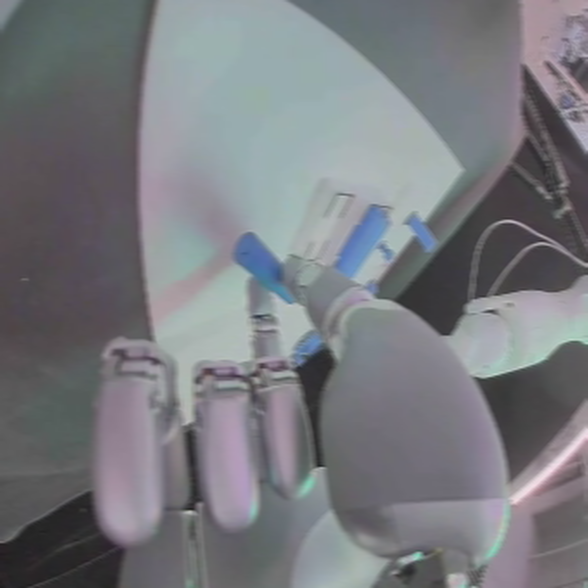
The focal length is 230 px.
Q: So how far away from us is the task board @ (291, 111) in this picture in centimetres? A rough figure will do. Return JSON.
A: {"result_cm": 10}
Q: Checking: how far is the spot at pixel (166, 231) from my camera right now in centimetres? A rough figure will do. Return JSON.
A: {"result_cm": 11}
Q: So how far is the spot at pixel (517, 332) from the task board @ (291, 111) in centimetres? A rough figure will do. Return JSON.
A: {"result_cm": 39}
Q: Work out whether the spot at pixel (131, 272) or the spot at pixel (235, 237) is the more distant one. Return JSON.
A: {"result": "spot at pixel (235, 237)"}
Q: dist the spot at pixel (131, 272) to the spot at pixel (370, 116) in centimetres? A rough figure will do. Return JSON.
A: {"result_cm": 16}
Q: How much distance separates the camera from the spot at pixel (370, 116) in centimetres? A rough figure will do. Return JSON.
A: {"result_cm": 13}
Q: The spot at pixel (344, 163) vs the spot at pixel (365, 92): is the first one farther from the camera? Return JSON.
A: {"result": true}
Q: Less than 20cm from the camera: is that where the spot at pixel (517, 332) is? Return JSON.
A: {"result": false}
